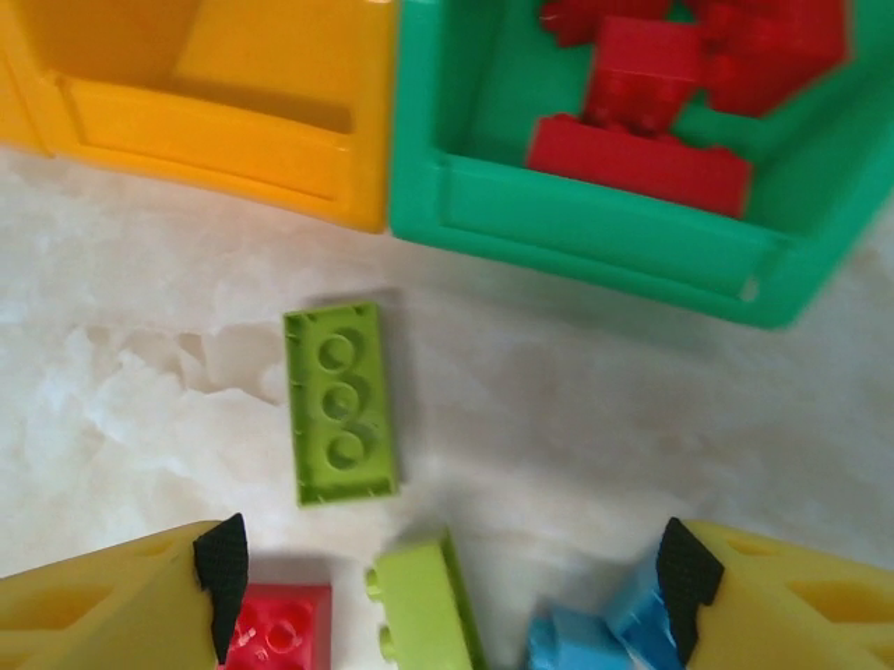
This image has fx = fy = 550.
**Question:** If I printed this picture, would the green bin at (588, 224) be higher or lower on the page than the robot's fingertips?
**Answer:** higher

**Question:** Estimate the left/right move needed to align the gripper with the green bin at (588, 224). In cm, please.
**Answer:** 3.9 cm right

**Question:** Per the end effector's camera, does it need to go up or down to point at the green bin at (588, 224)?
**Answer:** up

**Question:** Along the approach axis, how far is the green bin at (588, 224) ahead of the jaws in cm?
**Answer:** about 8.2 cm

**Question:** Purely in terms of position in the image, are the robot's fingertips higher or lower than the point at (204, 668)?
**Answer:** higher

